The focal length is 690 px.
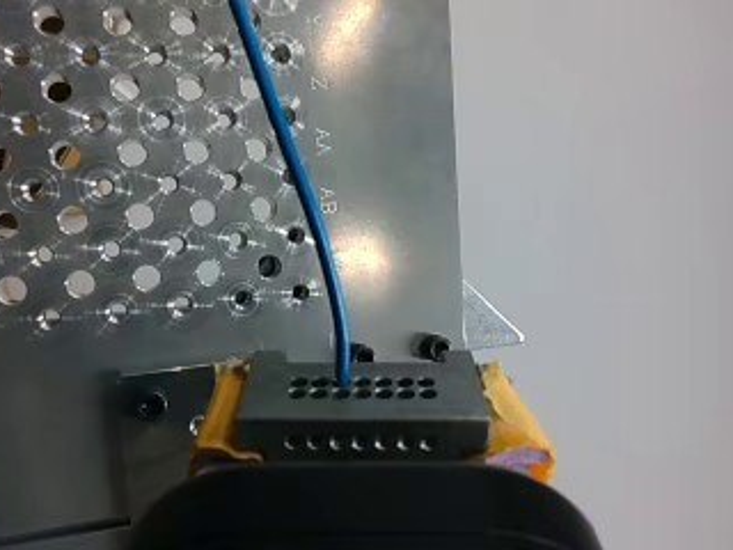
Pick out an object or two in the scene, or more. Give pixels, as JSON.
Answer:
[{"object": "blue cable", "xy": [303, 186]}, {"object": "connector", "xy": [365, 406]}]

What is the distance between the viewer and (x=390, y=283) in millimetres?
249

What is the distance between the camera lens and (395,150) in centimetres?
24.6

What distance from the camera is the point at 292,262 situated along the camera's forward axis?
0.237 metres

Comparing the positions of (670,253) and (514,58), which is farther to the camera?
(670,253)

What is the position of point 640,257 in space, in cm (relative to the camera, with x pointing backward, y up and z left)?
(-31.1, 0.8, -12.1)

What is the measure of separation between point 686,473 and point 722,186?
13.7 centimetres

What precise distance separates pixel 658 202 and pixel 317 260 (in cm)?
16.4

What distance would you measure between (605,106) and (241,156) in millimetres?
160

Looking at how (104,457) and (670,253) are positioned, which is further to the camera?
(670,253)

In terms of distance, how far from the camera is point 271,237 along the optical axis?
234 mm

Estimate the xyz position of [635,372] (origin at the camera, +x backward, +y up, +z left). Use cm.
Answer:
(-31.8, -4.4, -12.3)

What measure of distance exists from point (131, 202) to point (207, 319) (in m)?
0.045

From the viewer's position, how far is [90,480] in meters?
0.221

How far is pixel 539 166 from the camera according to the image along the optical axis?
0.949 feet

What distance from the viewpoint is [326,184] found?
0.239m

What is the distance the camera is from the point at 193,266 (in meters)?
0.227

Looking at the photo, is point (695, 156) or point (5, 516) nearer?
point (5, 516)
